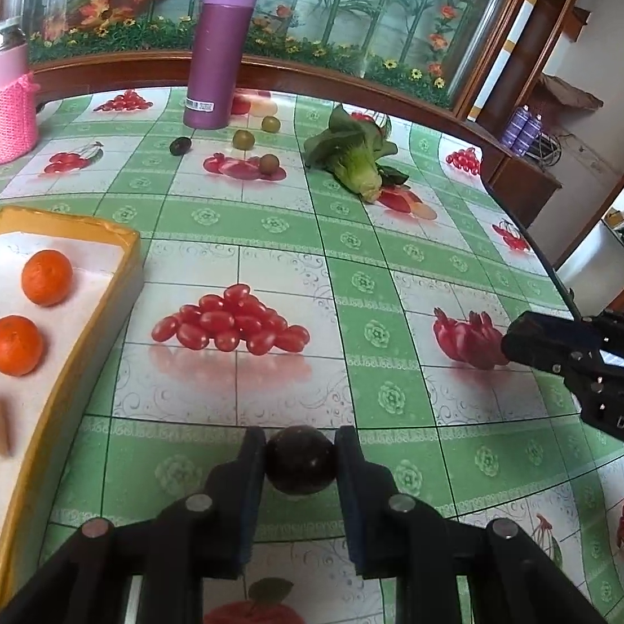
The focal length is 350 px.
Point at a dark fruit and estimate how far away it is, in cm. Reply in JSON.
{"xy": [301, 458], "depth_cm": 10.4}
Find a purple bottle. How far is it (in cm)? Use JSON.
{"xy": [201, 110], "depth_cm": 34.6}
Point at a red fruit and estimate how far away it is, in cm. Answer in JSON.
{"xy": [169, 323], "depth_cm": 19.9}
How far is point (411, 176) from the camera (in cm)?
43.1
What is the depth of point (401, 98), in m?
0.967
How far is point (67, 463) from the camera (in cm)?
13.8
